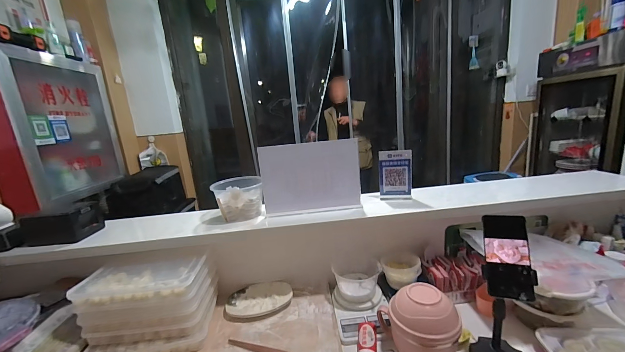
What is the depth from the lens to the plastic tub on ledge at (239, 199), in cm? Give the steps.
Opposite edges: (209, 188), (262, 188)
Physical size across the view ≈ 17.1 cm
Size in the image = 262 - 209 = 53 px
Focal length ≈ 260 px
Distance from the camera = focal length * physical size / size in the image = 260 * 17.1 / 53 = 83.9 cm
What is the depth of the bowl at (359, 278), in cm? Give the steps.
Opposite edges: (331, 269), (381, 269)
Physical size across the view ≈ 15.5 cm
Size in the image = 381 - 331 = 50 px
Distance from the camera = focal length * physical size / size in the image = 260 * 15.5 / 50 = 80.6 cm
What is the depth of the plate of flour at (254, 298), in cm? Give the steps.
Opposite edges: (224, 307), (292, 292)
Physical size across the view ≈ 21.9 cm
Size in the image = sqrt((292 - 224)^2 + (307 - 292)^2) = 70 px
Distance from the camera = focal length * physical size / size in the image = 260 * 21.9 / 70 = 81.3 cm
